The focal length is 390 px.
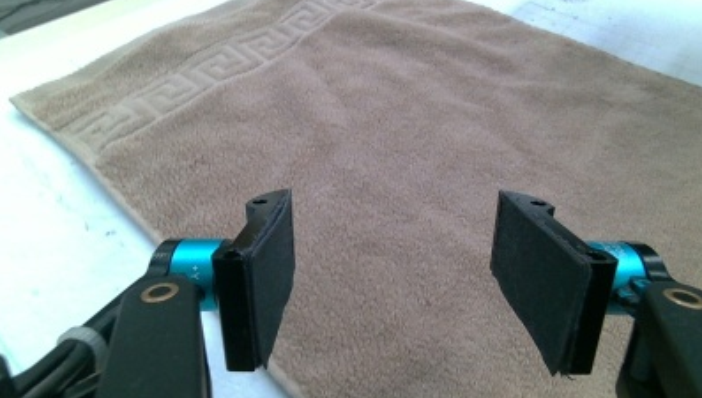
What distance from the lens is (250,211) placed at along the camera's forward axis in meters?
0.094

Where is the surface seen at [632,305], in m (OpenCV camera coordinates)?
(0.052, 0.020, 0.069)

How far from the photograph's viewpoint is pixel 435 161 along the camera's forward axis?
0.241 meters

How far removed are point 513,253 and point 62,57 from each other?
370 mm

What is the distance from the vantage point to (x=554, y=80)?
29.3 centimetres

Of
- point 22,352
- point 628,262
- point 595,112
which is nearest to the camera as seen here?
point 628,262

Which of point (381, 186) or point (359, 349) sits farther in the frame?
point (381, 186)

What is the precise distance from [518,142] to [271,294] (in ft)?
0.722

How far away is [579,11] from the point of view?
0.362 meters

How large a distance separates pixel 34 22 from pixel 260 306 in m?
2.101

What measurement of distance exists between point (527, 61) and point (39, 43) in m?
0.407

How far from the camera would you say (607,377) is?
16.2 cm

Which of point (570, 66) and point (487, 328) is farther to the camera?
point (570, 66)

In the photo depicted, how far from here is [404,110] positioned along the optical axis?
271 millimetres

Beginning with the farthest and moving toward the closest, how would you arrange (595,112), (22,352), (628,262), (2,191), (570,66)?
(570,66), (595,112), (2,191), (22,352), (628,262)

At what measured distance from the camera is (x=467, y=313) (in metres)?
0.181

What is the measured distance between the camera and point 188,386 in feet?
0.162

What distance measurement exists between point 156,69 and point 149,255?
0.172 meters

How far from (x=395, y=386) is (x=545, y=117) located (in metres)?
0.209

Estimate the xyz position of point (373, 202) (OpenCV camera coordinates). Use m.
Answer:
(0.013, 0.002, 0.222)

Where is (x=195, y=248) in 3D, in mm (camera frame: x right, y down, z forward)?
(-33, 11, 82)

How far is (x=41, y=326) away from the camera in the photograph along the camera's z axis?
17.7 centimetres

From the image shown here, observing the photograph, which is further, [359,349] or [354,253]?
[354,253]
